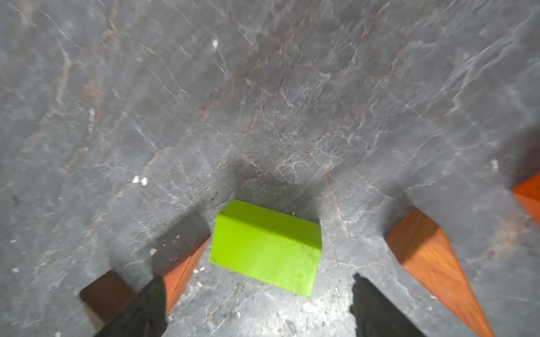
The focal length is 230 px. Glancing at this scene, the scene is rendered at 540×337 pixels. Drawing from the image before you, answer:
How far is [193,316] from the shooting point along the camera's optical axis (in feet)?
0.601

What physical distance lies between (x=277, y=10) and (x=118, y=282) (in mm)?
221

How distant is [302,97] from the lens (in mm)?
142

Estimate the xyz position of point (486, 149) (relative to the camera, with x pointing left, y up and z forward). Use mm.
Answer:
(-118, 10, 130)

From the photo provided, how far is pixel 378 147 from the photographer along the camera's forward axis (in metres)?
0.139

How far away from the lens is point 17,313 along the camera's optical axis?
222 mm

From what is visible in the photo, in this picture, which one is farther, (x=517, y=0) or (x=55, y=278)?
(x=55, y=278)

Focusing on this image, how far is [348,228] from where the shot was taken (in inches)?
5.93

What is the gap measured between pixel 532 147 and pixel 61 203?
321 millimetres

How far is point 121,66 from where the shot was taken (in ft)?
0.529

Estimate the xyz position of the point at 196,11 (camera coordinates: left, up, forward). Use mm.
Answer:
(48, 96, 145)

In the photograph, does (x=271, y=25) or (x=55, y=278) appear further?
(x=55, y=278)

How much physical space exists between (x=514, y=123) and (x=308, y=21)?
0.401 ft

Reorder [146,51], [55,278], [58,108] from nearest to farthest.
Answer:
[146,51]
[58,108]
[55,278]

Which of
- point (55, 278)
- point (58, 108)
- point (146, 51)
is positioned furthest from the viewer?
point (55, 278)

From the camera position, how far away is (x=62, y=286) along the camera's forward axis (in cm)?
20.5

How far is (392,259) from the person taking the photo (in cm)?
14.9

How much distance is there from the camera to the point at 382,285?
0.502 ft

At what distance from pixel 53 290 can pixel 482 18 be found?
36.1 centimetres

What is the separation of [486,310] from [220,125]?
0.627 ft

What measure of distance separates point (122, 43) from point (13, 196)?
16.6 cm

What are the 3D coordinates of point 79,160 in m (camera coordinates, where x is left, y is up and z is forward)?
(0.152, 0.007, 0.181)

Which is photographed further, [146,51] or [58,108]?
[58,108]
